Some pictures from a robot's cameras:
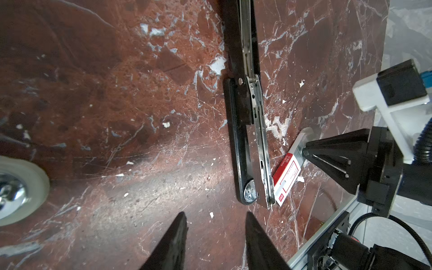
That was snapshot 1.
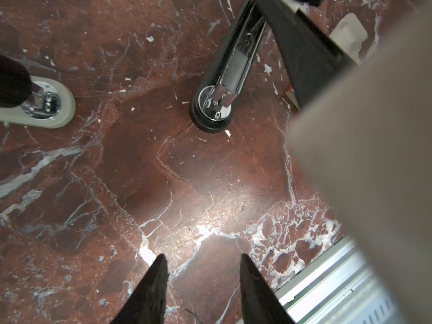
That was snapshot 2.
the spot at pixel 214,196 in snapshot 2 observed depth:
19 centimeters
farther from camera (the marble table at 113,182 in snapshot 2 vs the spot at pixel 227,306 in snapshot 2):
The spot at pixel 227,306 in snapshot 2
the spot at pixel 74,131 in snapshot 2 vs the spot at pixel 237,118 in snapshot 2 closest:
The spot at pixel 74,131 in snapshot 2
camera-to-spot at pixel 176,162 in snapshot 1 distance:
15 centimeters
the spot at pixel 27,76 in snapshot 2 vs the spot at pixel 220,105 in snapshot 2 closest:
The spot at pixel 27,76 in snapshot 2
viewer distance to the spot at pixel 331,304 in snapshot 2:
24 centimeters
